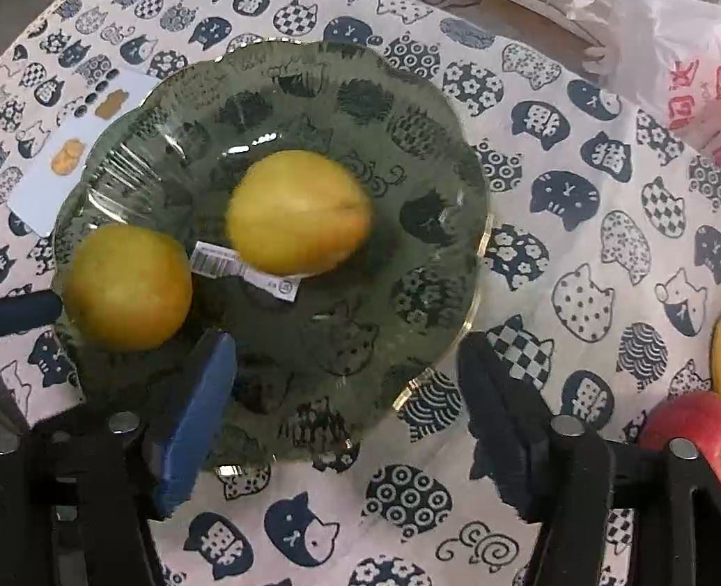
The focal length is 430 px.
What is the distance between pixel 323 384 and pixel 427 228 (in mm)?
103

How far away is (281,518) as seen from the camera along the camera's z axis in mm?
198

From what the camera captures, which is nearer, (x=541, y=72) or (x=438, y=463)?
(x=438, y=463)

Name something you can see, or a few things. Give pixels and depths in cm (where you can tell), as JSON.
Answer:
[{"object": "red apple", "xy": [697, 437]}, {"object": "plate", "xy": [432, 158]}, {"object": "white plastic bag", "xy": [669, 60], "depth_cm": 42.9}]

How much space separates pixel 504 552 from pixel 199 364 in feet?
0.618

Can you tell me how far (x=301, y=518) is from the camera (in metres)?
0.196

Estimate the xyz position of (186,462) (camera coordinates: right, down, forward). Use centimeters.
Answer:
(-3.6, 3.7, 8.1)

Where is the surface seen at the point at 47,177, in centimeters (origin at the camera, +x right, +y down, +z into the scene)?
(-25.3, -8.4, 27.0)

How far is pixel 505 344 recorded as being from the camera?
0.666 feet

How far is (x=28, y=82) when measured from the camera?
0.305 metres

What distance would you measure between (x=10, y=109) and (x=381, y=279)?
401 mm

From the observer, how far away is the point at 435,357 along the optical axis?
0.210 m

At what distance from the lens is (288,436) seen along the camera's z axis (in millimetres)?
214

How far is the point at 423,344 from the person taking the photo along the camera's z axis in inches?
8.46

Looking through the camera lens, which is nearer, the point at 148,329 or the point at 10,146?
the point at 148,329

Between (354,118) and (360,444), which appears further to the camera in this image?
(354,118)

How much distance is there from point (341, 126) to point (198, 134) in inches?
3.70

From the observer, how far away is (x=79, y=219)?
8.75 inches
